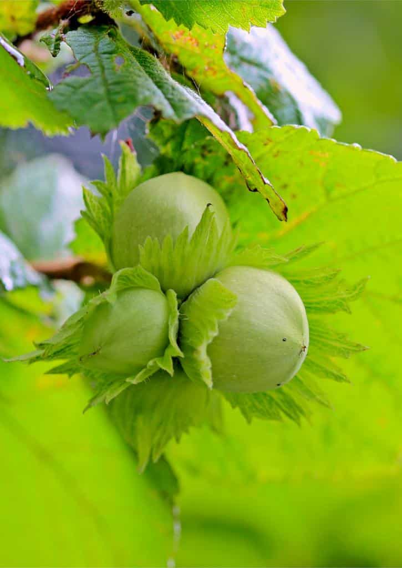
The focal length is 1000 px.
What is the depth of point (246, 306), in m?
0.15
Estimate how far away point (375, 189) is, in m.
0.18
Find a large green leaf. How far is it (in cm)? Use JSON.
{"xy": [138, 87], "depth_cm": 14.3}
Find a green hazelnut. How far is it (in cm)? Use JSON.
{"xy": [258, 333], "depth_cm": 14.9}
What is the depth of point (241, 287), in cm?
15.2
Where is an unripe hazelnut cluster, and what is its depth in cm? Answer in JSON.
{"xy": [146, 312], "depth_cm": 15.0}
